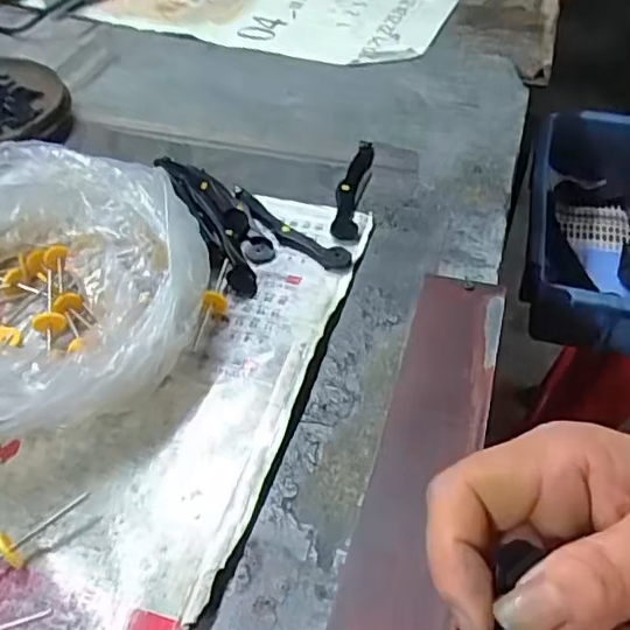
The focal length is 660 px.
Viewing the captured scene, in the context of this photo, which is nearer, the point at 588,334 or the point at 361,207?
the point at 361,207

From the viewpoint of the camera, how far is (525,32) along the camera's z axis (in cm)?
64.6

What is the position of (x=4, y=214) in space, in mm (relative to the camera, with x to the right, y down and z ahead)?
(-181, -59, 384)

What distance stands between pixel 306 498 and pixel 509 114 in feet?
1.219

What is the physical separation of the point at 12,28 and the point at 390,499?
0.594m

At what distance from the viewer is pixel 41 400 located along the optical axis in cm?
29.1

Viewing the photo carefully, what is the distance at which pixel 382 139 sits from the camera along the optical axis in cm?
49.7

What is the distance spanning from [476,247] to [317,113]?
0.606 ft

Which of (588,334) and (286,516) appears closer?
(286,516)

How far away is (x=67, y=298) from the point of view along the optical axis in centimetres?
37.3

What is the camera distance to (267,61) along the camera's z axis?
0.579m

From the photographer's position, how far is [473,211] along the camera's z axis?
441mm

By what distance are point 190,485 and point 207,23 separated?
1.642ft

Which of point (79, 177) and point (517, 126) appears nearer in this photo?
point (79, 177)

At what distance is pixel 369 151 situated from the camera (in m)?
0.485

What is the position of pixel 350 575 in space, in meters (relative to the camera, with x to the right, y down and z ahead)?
(0.015, 0.110, 0.279)

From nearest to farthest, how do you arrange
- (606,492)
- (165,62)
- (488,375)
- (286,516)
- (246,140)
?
(606,492) → (286,516) → (488,375) → (246,140) → (165,62)

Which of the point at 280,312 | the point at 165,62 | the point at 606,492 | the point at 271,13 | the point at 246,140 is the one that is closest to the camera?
the point at 606,492

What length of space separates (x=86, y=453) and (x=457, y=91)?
409 millimetres

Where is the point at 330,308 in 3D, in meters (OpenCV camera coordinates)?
(0.009, -0.004, 0.374)

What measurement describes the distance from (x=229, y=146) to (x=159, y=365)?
9.41 inches

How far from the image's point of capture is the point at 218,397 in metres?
0.341

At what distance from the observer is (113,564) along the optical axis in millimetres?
284
